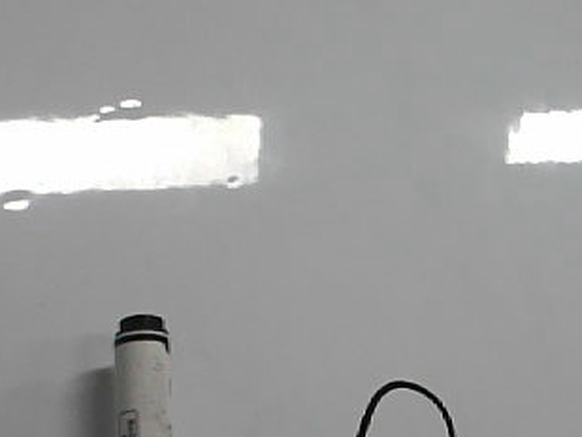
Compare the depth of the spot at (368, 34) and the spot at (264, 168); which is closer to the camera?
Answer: the spot at (264, 168)
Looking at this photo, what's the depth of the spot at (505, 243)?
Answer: 39.1 cm
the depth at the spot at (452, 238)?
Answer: 37.7 cm
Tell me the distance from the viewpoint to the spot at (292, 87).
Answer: 36.7 cm
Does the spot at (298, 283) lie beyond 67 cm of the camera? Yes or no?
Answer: no
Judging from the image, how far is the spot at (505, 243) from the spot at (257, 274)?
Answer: 12.2 cm
